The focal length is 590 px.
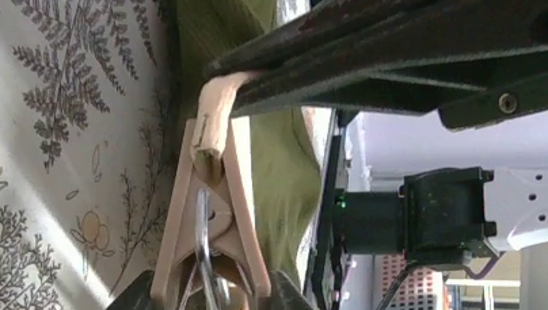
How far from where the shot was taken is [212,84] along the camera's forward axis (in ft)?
0.489

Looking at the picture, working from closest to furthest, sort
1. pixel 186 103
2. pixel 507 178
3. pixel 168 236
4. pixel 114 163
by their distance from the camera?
pixel 168 236
pixel 114 163
pixel 186 103
pixel 507 178

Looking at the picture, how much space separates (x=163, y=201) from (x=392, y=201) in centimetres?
36.7

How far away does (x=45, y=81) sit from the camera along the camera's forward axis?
0.525 ft

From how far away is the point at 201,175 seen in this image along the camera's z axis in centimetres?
14.6

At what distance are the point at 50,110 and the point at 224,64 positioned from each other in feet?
0.171

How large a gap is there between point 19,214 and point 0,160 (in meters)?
0.015

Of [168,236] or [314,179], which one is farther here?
[314,179]

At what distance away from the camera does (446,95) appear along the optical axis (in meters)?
0.190

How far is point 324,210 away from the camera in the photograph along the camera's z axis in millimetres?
556

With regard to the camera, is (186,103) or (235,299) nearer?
(235,299)

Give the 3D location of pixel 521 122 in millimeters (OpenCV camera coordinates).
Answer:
(344, -44, 857)

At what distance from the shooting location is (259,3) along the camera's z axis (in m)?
0.333

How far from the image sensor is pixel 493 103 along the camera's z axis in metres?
0.185

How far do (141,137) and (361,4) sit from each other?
0.339 feet

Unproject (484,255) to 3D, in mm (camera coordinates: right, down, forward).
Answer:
(184, 89, 526)

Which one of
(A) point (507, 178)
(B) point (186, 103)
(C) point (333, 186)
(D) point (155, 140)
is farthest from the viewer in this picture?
(C) point (333, 186)

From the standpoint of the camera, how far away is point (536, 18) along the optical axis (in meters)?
0.136

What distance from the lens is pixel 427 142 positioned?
35.61 inches

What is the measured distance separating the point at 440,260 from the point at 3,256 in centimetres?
45.0

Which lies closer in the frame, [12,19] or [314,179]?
[12,19]

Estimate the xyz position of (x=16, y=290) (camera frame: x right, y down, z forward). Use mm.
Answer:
(-66, 35, 142)

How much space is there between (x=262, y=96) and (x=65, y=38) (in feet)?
0.215
